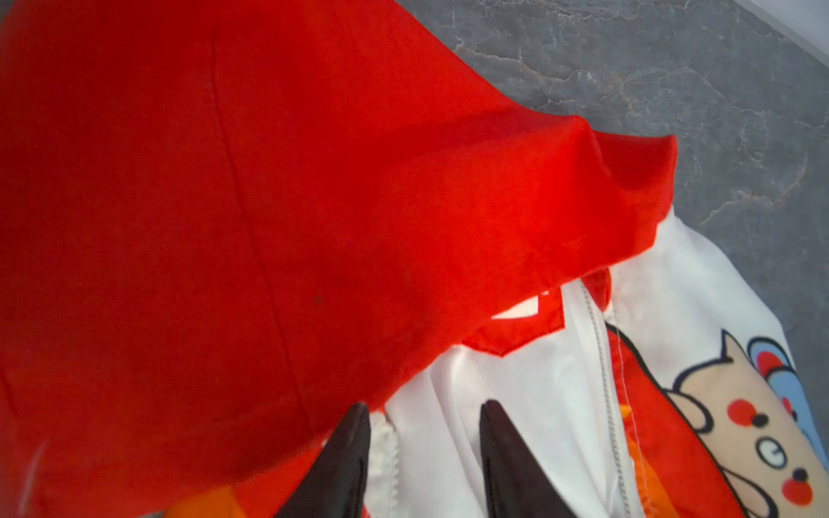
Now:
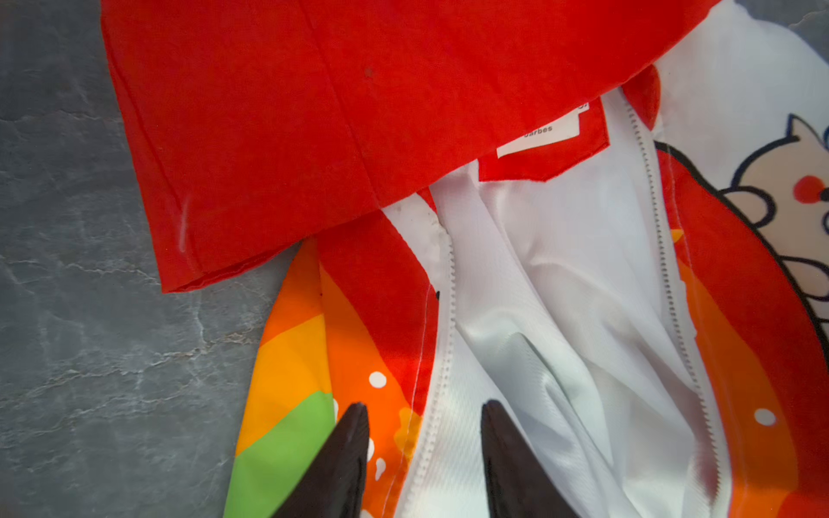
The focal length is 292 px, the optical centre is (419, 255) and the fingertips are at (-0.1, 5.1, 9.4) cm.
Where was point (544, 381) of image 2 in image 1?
out of view
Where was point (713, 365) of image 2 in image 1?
out of view
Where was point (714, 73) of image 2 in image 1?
[658, 282]
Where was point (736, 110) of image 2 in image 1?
[676, 322]
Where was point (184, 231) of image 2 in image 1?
[29, 488]
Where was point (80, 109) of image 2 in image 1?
out of view
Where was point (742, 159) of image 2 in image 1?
[682, 368]
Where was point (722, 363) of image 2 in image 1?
out of view
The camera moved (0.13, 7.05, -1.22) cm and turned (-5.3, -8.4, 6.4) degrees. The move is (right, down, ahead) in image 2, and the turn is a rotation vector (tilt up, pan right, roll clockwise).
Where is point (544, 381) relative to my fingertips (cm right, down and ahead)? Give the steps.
Same point in image 1: out of view, so can't triangulate
Depth ≈ 15.2 cm
Right of the camera ≈ 6.5 cm
Down from the camera ≈ 6.2 cm
Offset = (right, down, depth) - fingertips = (6.5, 6.2, 15.2) - (-0.1, 5.1, 9.4) = (6.6, 1.1, 5.8) cm
Between the fingers? no
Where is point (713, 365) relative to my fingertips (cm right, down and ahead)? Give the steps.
Same point in image 1: out of view, so can't triangulate
Depth ≈ 17.6 cm
Right of the camera ≈ 17.8 cm
Down from the camera ≈ 6.2 cm
Offset = (right, down, depth) - fingertips = (17.8, 6.2, 17.6) - (-0.1, 5.1, 9.4) = (17.9, 1.1, 8.2) cm
Between the fingers? no
